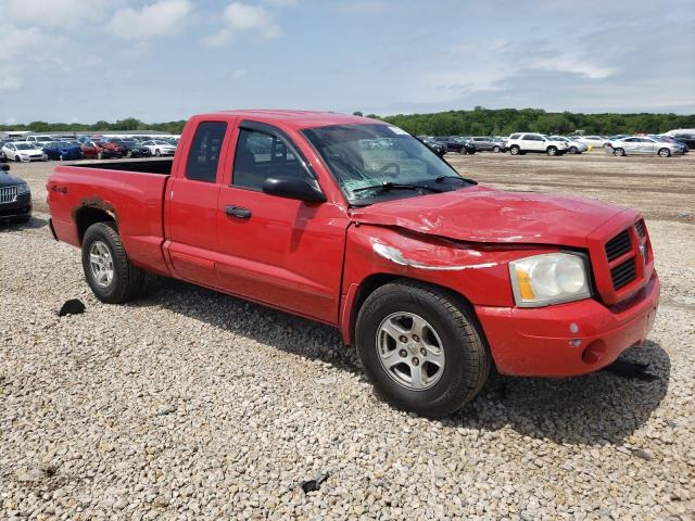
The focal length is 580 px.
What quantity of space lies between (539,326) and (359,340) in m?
1.14

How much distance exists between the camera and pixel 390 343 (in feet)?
11.9

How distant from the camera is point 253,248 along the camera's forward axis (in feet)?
14.0

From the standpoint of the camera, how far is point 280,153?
4.28 meters

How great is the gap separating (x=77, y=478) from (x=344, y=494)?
141 cm

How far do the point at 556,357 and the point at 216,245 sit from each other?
106 inches

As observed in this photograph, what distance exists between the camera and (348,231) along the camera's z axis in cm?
366

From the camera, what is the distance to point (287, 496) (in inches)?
113

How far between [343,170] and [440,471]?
6.70 ft

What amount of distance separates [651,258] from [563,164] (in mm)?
31381

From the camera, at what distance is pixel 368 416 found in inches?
142

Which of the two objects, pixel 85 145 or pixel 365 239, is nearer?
pixel 365 239

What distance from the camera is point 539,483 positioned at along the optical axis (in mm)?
2934

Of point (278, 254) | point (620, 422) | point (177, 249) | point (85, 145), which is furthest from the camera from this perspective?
point (85, 145)

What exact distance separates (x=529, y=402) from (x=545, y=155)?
43663mm

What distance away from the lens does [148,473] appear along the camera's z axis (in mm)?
3045

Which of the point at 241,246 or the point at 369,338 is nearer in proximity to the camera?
the point at 369,338

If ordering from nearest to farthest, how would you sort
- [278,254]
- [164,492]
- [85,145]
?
1. [164,492]
2. [278,254]
3. [85,145]

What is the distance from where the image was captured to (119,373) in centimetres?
424

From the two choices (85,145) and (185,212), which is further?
(85,145)

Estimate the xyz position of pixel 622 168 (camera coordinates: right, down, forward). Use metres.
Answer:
(13.69, -4.56, 28.72)

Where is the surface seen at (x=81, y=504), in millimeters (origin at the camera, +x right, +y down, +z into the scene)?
(-1298, 1192, 2824)

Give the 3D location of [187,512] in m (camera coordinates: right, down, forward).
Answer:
(-0.76, 1.20, 2.75)
